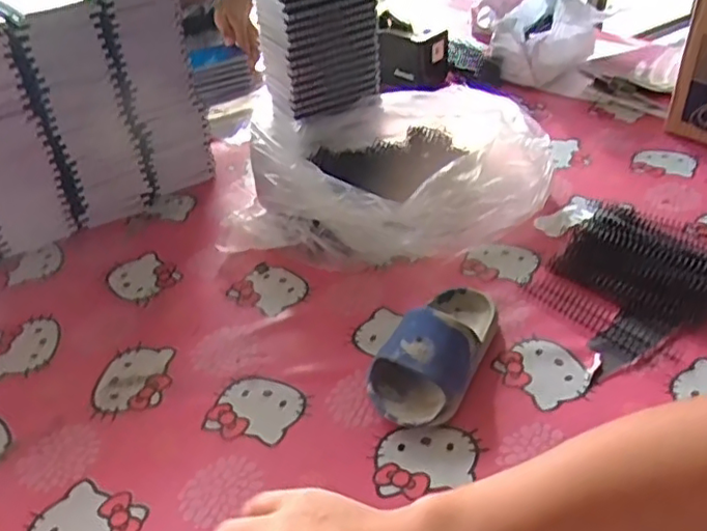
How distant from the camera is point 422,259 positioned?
2.464 feet

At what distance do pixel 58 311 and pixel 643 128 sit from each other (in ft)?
2.687

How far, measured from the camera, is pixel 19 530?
0.509 m

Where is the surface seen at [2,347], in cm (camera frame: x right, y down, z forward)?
(-36.5, 8.6, 67.6)

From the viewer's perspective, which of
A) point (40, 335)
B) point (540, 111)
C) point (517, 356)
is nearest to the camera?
point (517, 356)

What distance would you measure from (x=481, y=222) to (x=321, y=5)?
408 millimetres

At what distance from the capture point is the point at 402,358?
0.566 metres

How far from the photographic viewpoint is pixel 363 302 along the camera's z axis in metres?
0.688

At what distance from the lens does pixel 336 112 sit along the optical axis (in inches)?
35.28

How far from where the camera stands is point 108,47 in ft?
2.530

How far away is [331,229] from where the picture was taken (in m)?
0.733

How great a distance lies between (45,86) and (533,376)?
61.7cm

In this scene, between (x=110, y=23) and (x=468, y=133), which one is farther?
(x=468, y=133)

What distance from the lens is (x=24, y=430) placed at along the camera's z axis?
0.584m

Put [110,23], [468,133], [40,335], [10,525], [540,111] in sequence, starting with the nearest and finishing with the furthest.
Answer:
[10,525] < [40,335] < [110,23] < [468,133] < [540,111]

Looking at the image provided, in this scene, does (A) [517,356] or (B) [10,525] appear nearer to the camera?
(B) [10,525]

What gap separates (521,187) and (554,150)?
0.218 m

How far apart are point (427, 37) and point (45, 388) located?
2.776ft

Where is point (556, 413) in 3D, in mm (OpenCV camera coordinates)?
(174, 127, 559)

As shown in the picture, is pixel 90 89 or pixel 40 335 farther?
pixel 90 89

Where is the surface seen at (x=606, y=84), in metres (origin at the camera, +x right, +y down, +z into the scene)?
(0.406, -0.290, 1.043)

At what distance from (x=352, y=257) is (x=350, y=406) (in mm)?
199

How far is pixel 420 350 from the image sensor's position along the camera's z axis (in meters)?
0.571
